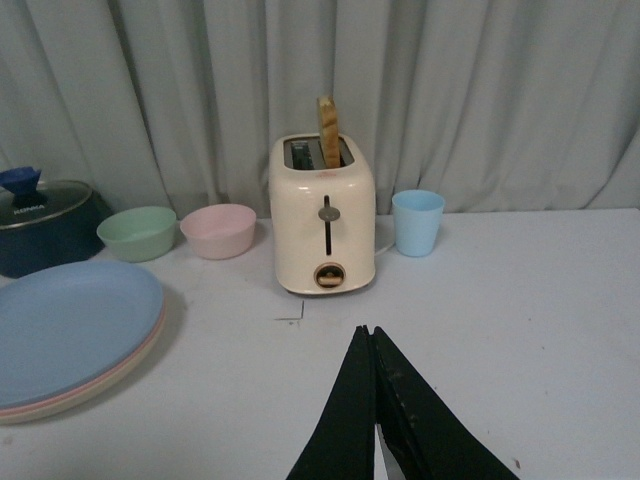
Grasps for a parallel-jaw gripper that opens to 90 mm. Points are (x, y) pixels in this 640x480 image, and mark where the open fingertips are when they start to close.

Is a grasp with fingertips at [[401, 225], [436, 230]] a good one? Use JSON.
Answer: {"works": false, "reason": "finger_hits_object"}

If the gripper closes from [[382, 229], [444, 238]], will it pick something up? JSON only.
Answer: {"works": false, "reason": "slips"}

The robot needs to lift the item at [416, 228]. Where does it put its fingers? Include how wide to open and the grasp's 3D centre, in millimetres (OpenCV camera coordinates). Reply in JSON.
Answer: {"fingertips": [[385, 221], [444, 229]], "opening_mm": 84, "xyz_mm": [137, -28, 578]}

